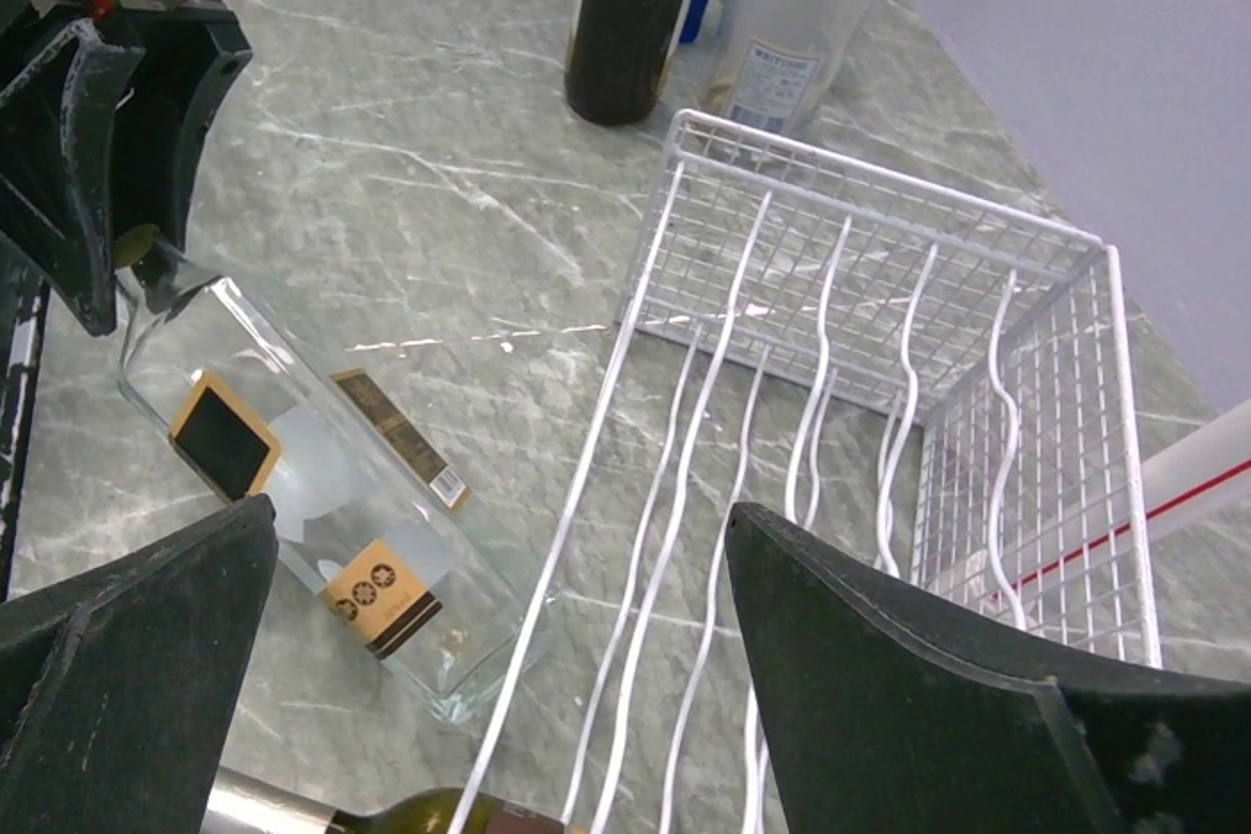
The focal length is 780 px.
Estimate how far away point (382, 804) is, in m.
0.33
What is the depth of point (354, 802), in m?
0.32
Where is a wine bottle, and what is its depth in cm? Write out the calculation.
Position in the image: (620, 52)
Edge pixels: (568, 45), (667, 69)
Apparent span = √((667 − 568)² + (69 − 45)²) = 102 px
Physical span ≈ 7.1 cm
Depth = focal length × physical span ÷ apparent span = 780 × 7.1 ÷ 102 = 54.3 cm
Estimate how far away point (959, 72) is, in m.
0.67
